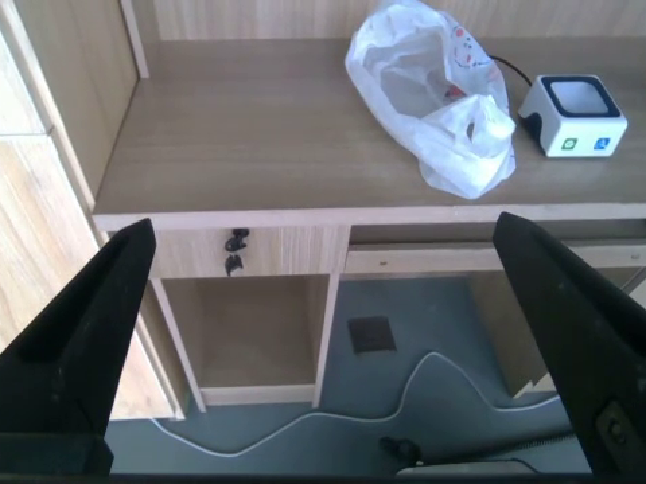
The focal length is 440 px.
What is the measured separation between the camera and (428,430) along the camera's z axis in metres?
1.07

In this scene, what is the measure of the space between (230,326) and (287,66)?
60.1cm

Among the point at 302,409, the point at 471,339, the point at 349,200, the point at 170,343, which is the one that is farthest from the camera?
the point at 471,339

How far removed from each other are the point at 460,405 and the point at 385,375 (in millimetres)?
189

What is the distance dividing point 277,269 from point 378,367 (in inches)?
24.31

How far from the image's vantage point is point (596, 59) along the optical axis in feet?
2.87

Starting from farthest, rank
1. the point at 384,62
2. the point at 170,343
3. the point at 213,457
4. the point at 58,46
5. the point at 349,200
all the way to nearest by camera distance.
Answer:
the point at 213,457
the point at 170,343
the point at 384,62
the point at 349,200
the point at 58,46

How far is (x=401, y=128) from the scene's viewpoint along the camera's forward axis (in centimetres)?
59.5

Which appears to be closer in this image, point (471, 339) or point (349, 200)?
point (349, 200)

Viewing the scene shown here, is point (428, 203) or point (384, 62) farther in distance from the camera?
point (384, 62)

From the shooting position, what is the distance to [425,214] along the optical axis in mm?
579

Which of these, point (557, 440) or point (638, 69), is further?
point (557, 440)

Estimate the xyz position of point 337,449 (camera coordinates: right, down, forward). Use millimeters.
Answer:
(30, 476, 1022)

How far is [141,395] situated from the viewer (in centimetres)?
86.6

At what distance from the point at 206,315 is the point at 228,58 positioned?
0.57 m

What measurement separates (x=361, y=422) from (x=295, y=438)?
0.530ft

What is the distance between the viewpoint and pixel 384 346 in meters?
1.19

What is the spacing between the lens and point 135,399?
0.87 metres

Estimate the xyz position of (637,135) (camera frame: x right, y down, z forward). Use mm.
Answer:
(471, -161, 725)

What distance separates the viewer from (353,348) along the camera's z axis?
46.34 inches

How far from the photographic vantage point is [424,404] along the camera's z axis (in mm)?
1111

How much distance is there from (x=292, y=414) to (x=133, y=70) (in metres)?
0.81

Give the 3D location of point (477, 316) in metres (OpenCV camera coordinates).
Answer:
(0.421, 0.207, 1.276)
